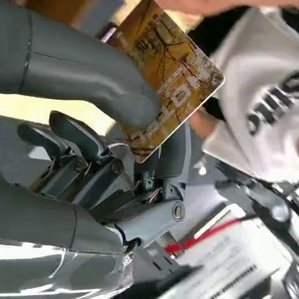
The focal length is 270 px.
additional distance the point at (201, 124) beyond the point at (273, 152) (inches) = 6
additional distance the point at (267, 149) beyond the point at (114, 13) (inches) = 20
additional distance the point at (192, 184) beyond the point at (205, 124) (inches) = 126
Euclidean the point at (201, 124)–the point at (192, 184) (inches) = 129
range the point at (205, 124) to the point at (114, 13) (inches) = 27
